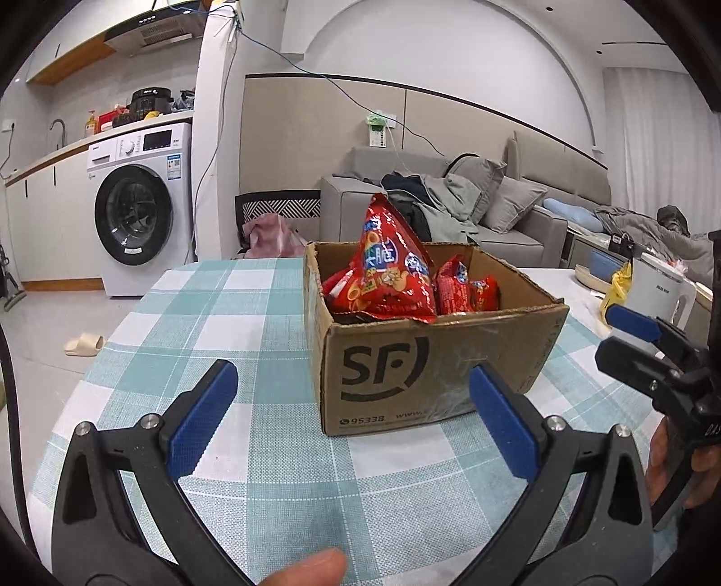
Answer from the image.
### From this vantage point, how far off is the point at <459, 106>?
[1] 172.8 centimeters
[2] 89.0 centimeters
1

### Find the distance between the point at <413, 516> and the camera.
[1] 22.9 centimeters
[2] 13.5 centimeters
2

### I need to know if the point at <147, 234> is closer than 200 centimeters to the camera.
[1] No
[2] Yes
2

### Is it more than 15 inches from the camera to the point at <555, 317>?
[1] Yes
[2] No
2

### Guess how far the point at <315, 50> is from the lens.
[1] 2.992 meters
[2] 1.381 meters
2

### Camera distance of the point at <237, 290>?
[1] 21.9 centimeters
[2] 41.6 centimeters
2

